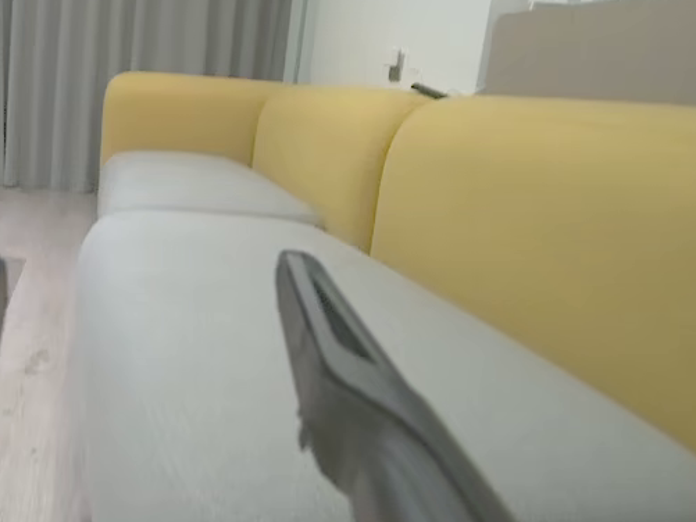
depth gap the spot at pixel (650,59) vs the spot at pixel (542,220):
0.3m
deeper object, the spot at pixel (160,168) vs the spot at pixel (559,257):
The spot at pixel (160,168)
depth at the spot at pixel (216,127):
2.7m
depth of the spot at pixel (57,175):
3.3m
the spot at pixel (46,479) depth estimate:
1.0m
